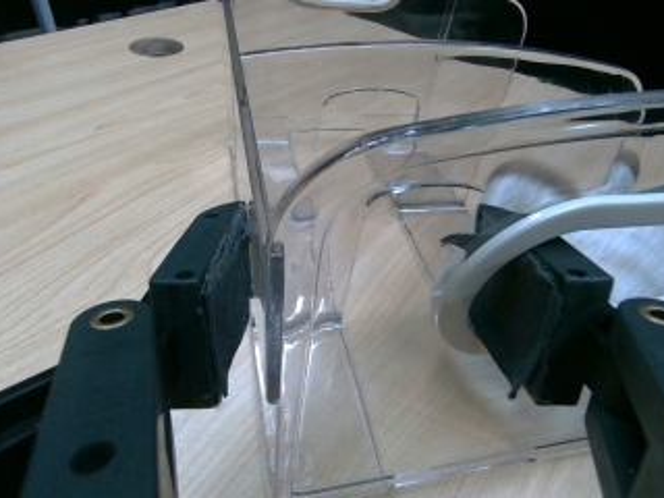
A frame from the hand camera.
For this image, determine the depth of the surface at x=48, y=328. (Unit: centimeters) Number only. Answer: 19.5
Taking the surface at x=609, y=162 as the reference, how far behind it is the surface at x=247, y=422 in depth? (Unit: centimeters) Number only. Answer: 8.6
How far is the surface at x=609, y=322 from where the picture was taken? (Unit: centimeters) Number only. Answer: 7.9
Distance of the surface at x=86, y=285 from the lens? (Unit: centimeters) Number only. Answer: 21.4
